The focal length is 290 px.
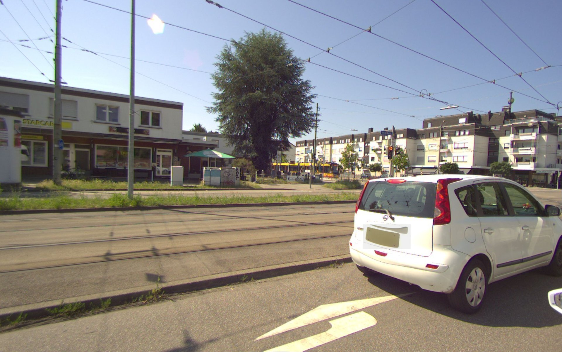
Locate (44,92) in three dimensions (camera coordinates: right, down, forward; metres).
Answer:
(-17.88, -6.18, 21.61)

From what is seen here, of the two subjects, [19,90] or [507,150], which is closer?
[19,90]

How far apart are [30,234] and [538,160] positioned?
247ft

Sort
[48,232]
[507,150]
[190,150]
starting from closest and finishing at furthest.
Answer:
[48,232] → [190,150] → [507,150]

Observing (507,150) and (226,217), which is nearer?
(226,217)

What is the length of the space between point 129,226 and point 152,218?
1060 mm

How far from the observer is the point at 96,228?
642cm

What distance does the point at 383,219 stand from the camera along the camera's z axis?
3.64 metres

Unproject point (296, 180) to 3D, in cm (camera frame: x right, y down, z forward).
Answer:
(149, 29, 3124)

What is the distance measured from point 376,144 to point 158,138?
214 ft

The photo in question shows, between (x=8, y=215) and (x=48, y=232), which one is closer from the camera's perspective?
(x=48, y=232)

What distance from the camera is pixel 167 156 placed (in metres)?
32.6

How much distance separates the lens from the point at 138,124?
2496cm

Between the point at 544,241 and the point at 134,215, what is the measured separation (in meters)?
9.16

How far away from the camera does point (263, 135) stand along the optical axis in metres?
37.7

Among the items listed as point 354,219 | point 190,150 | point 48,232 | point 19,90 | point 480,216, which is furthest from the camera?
point 190,150

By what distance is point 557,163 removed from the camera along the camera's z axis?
5808 centimetres

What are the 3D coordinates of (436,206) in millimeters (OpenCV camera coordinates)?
(1737, 306, 3266)

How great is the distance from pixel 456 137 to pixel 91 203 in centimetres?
7168

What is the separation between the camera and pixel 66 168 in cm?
2204

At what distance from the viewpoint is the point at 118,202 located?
30.5 ft

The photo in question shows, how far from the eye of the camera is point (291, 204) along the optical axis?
1199 centimetres

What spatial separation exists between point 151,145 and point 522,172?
69055 mm
